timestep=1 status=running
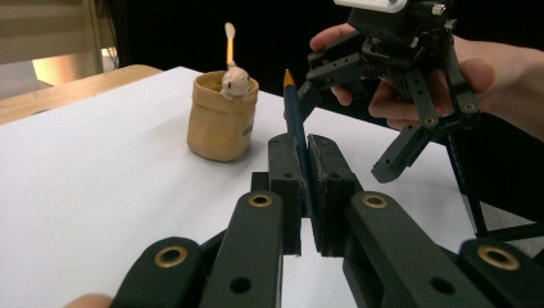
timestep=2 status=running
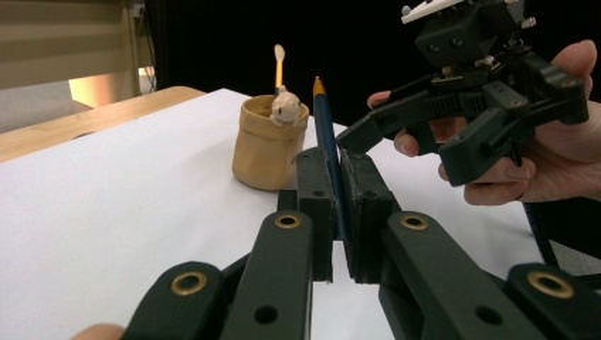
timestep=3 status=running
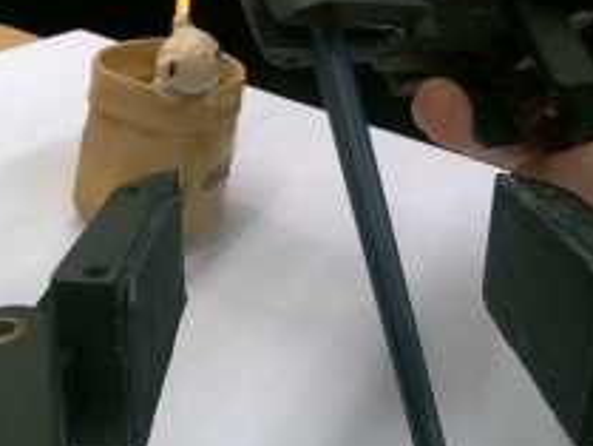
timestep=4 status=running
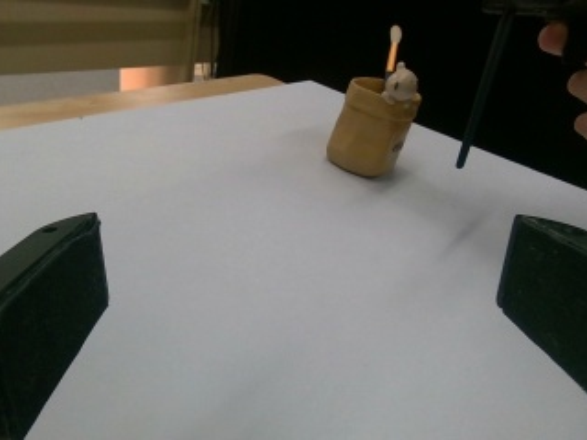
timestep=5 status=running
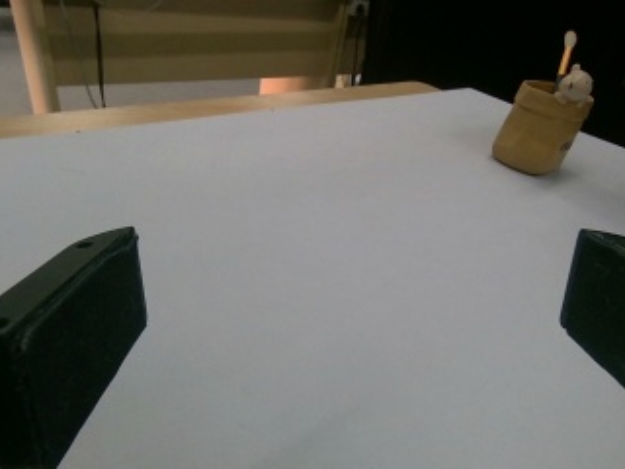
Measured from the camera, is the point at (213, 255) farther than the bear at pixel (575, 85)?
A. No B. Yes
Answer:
A
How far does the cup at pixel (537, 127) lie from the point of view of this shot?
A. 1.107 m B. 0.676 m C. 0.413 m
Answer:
C
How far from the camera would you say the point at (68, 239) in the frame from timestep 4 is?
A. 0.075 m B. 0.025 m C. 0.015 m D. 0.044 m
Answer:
A
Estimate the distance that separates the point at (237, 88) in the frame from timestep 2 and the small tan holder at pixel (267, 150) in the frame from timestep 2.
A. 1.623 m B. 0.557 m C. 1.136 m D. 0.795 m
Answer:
C
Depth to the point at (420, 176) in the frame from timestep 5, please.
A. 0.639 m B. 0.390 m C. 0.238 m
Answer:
B
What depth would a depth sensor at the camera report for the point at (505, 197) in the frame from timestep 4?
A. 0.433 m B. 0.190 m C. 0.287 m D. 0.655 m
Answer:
A
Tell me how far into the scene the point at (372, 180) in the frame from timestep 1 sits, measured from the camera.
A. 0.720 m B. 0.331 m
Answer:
B
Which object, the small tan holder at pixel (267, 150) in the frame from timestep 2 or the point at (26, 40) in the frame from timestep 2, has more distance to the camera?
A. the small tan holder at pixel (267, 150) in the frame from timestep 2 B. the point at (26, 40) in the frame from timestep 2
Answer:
B
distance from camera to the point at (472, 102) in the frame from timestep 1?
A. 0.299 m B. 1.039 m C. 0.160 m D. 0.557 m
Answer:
C
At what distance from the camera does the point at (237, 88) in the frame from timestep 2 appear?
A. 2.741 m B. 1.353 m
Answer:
B
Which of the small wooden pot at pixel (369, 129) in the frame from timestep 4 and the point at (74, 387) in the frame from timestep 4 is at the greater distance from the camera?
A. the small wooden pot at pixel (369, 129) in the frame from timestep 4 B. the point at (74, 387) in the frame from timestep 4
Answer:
A
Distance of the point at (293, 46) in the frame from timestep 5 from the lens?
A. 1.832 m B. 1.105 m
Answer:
A
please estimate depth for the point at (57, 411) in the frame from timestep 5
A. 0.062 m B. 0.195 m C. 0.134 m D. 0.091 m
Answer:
A
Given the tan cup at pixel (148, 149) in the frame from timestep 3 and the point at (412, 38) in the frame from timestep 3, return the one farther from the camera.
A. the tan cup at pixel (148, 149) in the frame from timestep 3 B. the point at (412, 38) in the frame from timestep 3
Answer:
A
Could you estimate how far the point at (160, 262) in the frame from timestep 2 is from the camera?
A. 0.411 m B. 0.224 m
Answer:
B
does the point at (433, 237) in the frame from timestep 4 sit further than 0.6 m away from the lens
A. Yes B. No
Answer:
B
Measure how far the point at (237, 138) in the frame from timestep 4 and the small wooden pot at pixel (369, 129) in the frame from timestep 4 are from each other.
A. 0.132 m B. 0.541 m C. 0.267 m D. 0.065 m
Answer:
A
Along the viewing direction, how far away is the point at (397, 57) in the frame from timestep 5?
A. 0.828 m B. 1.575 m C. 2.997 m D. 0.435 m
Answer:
B
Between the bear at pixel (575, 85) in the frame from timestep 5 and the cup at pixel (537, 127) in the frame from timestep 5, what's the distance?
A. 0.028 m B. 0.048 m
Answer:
B
